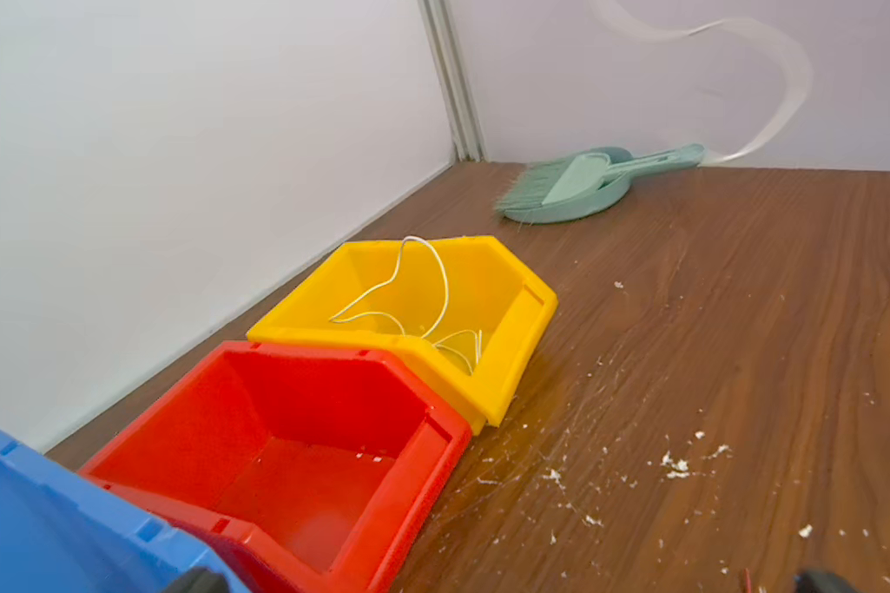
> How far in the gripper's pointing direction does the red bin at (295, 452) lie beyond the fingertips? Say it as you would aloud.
Twenty-four centimetres.
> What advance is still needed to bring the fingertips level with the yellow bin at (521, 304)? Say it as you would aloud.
Twenty-nine centimetres.
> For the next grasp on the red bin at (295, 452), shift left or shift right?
Left.
